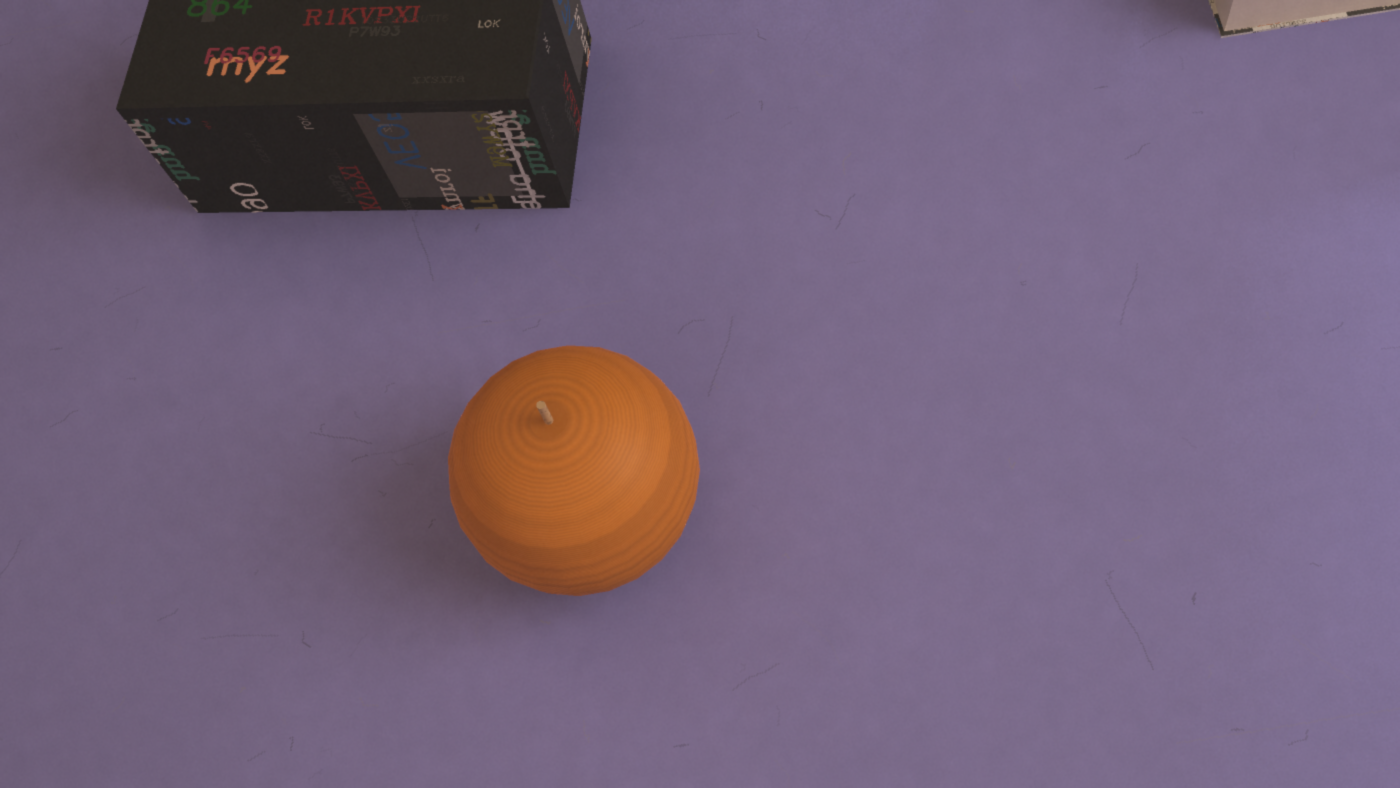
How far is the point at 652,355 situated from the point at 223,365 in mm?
153

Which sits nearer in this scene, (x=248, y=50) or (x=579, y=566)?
(x=579, y=566)

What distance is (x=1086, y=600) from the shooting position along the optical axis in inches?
17.03

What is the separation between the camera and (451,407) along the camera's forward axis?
490mm

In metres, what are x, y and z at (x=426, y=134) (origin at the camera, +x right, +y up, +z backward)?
(-0.092, 0.087, -0.485)

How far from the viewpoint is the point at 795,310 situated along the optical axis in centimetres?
49.0

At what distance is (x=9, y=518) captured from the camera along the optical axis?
493 millimetres

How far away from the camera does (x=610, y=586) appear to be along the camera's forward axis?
0.42 metres

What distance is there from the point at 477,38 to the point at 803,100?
123 millimetres

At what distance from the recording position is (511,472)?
1.320ft

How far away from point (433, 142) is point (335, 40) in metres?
0.05

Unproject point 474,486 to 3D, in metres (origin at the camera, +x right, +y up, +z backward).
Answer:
(-0.064, -0.026, -0.409)

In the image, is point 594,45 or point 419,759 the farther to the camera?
point 594,45

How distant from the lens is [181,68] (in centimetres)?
48.8

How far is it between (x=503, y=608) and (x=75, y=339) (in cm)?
19.8

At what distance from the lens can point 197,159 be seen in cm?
50.8

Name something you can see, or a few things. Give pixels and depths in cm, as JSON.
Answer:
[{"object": "box", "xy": [361, 102], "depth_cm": 47.2}]

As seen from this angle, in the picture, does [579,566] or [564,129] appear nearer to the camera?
[579,566]
